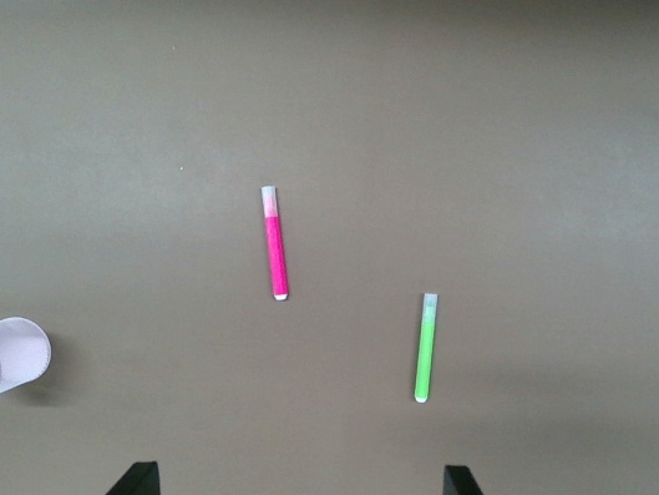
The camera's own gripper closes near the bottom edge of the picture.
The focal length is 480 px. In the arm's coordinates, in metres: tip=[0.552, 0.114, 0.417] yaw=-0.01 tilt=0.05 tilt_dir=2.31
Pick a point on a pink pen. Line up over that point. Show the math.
Pink pen: pixel (268, 192)
Where the gripper would land: (338, 322)
Offset right in the image: about -0.080 m
Offset up in the image: about 0.153 m
Image right, in the arm's axes = (cos(yaw), sin(yaw)) = (cos(-0.01), sin(-0.01)) = (1.000, -0.010)
Image up, in the arm's axes = (-sin(yaw), cos(yaw)) = (0.010, 1.000)
Move = offset right * image right + offset up * image up = -0.080 * (1.000, -0.010) + 0.153 * (0.010, 1.000) = (-0.078, 0.154) m
New position = tip + move = (0.552, 0.114) + (-0.078, 0.154) = (0.474, 0.268) m
Distance to move = sqrt((-0.078)^2 + 0.154^2) = 0.173 m
Lined up already (within 0.02 m)? 0.173 >= 0.02, so no
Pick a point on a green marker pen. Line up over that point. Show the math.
Green marker pen: pixel (429, 306)
Where the gripper would land: (338, 322)
Offset right in the image: about 0.108 m
Offset up in the image: about 0.020 m
Image right, in the arm's axes = (cos(yaw), sin(yaw)) = (cos(-0.01), sin(-0.01)) = (1.000, -0.010)
Image up, in the arm's axes = (-sin(yaw), cos(yaw)) = (0.010, 1.000)
Move = offset right * image right + offset up * image up = 0.108 * (1.000, -0.010) + 0.020 * (0.010, 1.000) = (0.108, 0.019) m
New position = tip + move = (0.552, 0.114) + (0.108, 0.019) = (0.660, 0.133) m
Distance to move = sqrt(0.108^2 + 0.019^2) = 0.110 m
Lined up already (within 0.02 m)? 0.110 >= 0.02, so no
